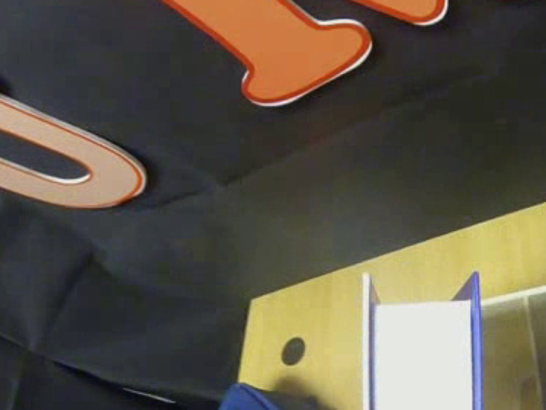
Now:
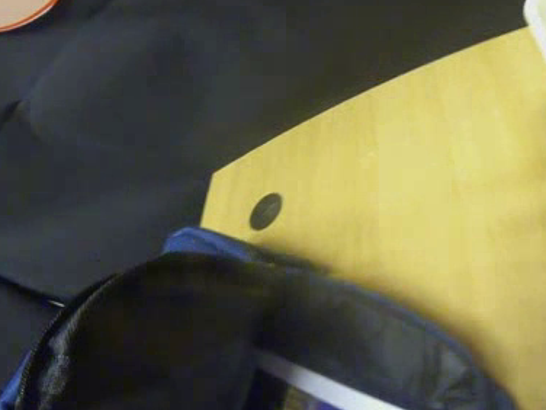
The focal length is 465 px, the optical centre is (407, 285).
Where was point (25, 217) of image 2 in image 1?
[101, 327]
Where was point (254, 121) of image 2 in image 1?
[283, 275]
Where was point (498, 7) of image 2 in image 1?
[467, 209]
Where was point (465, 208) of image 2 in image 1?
hidden
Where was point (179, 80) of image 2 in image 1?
[224, 253]
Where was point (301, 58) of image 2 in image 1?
[316, 243]
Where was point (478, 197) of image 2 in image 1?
hidden
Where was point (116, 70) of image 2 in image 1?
[174, 243]
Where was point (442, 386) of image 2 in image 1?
out of view
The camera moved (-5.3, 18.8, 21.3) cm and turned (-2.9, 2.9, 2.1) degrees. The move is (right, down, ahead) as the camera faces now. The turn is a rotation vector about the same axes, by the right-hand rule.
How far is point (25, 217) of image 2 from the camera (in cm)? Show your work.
In image 1: (101, 327)
Lens distortion: too large to triangulate
Depth by eye ≈ 50.1 cm
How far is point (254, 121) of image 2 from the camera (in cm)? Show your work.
In image 1: (283, 275)
Lens distortion: too large to triangulate
Depth by eye ≈ 54.0 cm
